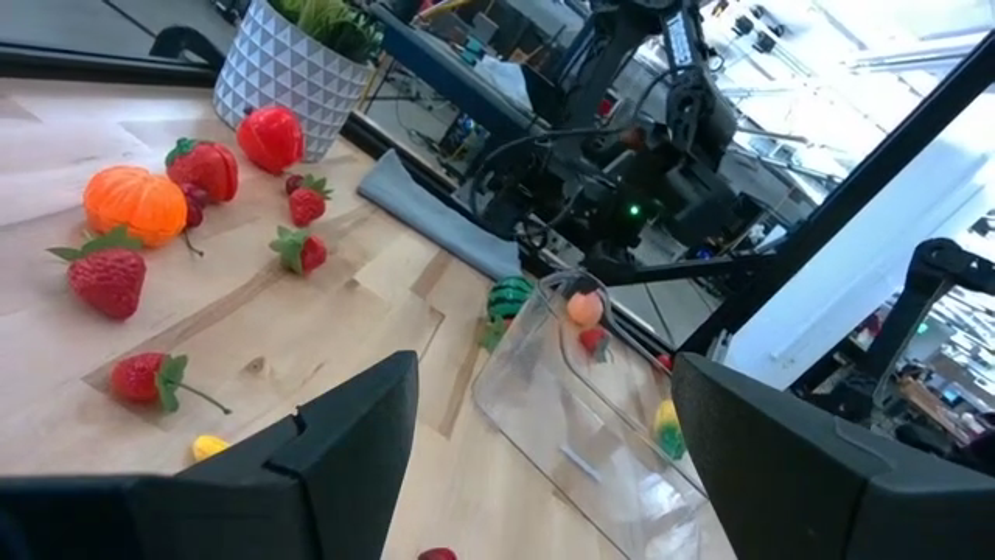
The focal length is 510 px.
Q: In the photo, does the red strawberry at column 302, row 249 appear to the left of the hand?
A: yes
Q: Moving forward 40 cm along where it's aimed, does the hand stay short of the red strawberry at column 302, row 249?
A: no
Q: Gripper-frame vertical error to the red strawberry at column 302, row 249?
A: 3.5 cm down
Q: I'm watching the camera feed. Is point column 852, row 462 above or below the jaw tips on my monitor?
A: below
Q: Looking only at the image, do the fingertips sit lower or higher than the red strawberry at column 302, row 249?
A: lower
